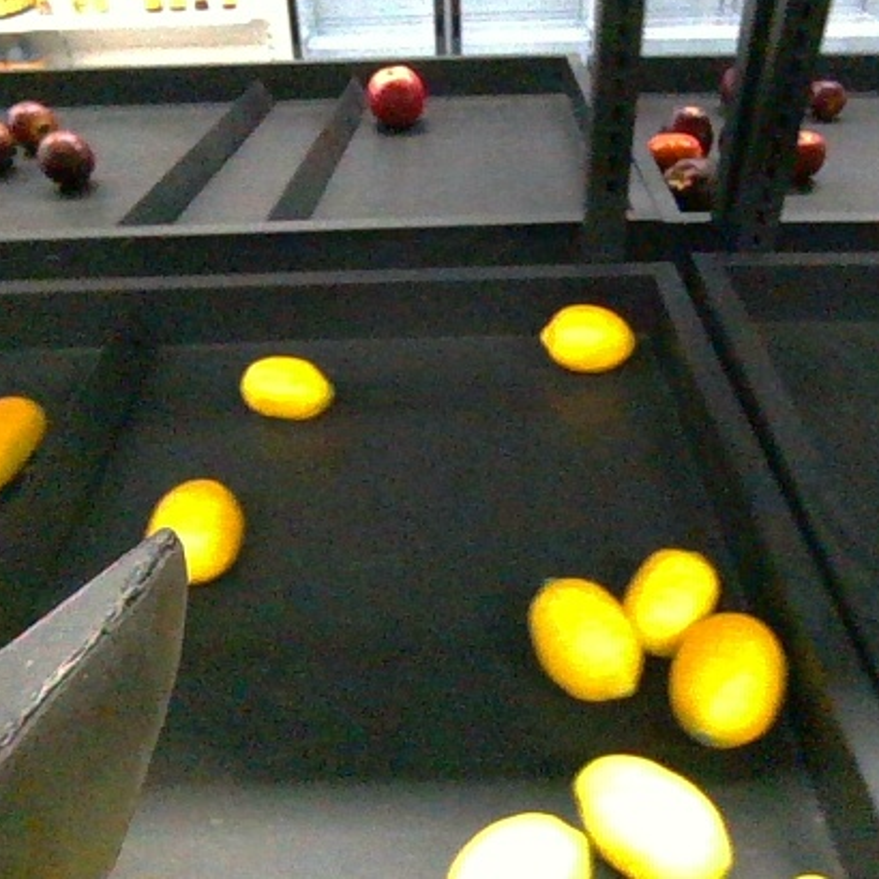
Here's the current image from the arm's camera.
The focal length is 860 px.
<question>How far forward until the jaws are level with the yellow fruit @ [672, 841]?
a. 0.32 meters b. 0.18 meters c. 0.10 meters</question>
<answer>b.</answer>
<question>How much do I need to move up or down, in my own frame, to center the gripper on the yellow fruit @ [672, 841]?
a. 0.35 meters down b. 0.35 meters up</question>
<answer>a.</answer>
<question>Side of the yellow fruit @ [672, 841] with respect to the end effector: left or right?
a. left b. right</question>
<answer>b.</answer>
